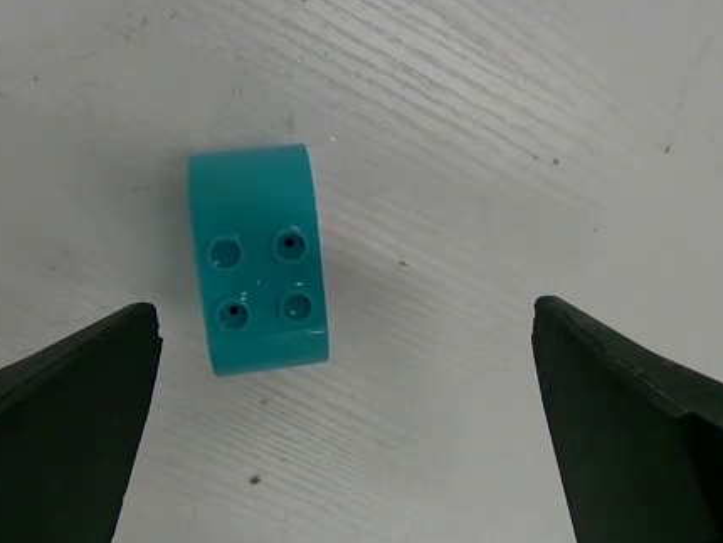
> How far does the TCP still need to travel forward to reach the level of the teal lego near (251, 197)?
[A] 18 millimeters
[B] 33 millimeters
B
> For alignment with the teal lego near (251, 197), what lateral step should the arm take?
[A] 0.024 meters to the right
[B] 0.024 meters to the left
B
